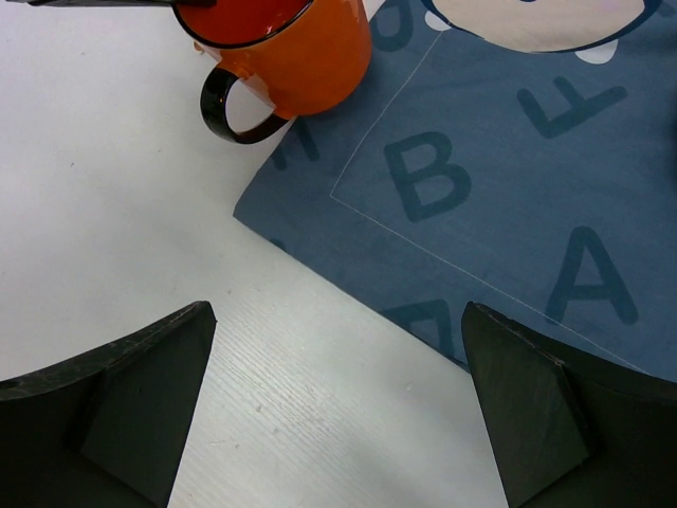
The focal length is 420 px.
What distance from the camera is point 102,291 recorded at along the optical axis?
29.0cm

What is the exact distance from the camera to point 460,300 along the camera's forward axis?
24.9 centimetres

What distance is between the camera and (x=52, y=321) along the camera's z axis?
292 millimetres

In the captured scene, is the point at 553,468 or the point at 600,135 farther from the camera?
the point at 600,135

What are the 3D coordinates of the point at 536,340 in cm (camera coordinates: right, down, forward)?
(5.0, 2.2, 10.3)

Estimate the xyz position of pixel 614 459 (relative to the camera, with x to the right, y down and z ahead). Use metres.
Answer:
(0.045, 0.033, 0.066)

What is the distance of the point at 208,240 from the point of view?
0.28 metres

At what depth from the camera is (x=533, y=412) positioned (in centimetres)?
9.3

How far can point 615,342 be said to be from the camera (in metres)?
0.23

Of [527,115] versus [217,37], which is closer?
[217,37]

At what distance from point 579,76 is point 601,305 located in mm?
143

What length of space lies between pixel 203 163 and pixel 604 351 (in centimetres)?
27.9

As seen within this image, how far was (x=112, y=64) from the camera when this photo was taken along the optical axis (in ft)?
1.05

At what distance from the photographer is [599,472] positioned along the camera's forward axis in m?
0.07

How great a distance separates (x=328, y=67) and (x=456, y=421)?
0.690 ft

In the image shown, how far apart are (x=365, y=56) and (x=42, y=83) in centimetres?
26.5

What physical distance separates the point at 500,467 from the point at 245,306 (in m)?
0.19

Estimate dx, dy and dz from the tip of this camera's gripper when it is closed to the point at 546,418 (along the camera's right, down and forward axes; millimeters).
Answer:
(45, 14, -62)

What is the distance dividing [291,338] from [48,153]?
23.8cm

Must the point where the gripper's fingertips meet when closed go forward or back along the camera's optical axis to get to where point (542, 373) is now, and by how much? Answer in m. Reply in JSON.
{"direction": "back", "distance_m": 0.060}

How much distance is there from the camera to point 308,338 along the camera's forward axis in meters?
0.26

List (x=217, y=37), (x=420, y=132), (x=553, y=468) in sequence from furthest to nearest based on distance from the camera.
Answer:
(x=420, y=132) → (x=217, y=37) → (x=553, y=468)

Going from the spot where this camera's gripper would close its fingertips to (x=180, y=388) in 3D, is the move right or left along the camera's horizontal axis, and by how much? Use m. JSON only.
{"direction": "left", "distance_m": 0.044}

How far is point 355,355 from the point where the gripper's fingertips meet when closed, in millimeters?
115

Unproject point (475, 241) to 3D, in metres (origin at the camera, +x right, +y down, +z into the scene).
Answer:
(0.086, -0.006, 0.254)

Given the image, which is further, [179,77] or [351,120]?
[179,77]

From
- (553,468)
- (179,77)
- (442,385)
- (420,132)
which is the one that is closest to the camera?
(553,468)
